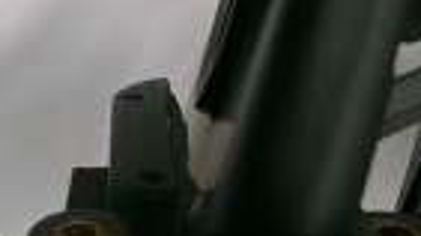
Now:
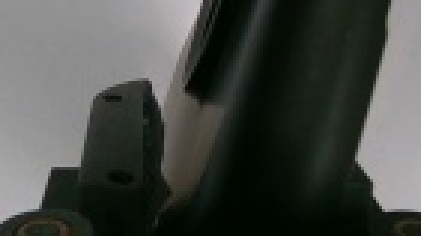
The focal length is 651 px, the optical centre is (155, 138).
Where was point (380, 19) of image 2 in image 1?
moved
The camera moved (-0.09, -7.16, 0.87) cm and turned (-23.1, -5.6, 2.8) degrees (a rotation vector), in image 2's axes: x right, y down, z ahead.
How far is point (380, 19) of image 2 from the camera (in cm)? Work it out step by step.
Match in image 1: it moved, so can't triangulate
Depth by eye ~ 7.7 cm
